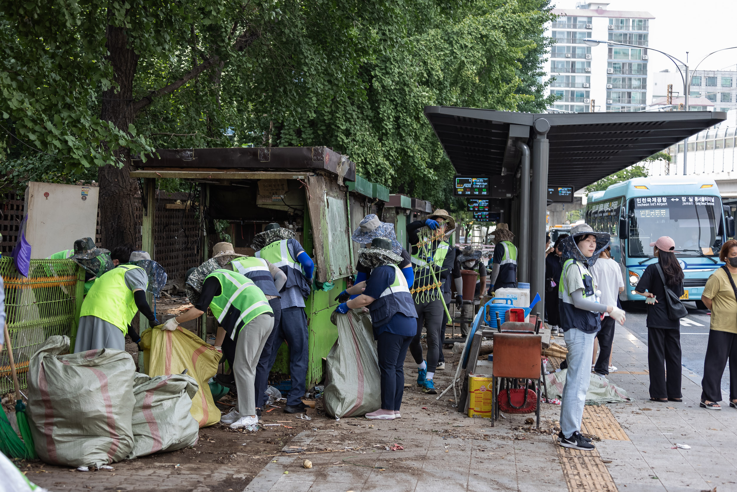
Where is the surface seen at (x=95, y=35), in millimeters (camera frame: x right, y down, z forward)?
(-2903, -2232, 7066)

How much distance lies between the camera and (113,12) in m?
6.74

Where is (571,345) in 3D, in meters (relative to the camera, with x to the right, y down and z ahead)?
(1.64, 0.80, 5.39)

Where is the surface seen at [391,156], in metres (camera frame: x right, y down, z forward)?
(0.54, -2.06, 15.34)

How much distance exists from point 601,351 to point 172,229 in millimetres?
10382

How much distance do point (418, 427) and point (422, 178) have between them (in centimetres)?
1312

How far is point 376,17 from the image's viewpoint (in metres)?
11.2

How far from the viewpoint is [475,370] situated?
6.56 meters

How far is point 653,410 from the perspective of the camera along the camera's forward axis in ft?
22.1

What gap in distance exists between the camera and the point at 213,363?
232 inches

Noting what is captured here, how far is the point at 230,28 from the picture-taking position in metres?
10.7

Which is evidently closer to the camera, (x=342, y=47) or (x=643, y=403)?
(x=643, y=403)

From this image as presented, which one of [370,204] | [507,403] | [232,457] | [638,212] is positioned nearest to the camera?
[232,457]

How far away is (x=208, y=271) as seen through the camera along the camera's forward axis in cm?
578

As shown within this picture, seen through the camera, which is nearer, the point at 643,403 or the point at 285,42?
the point at 643,403

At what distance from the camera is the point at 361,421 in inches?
240

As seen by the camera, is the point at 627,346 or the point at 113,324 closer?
the point at 113,324

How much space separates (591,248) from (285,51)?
7.62m

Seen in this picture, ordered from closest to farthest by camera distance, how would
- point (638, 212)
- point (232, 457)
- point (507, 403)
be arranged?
1. point (232, 457)
2. point (507, 403)
3. point (638, 212)

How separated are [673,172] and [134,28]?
2923 inches

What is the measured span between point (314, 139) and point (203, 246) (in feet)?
20.4

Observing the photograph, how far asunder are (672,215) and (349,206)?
34.3 ft

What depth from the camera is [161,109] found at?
12.5m
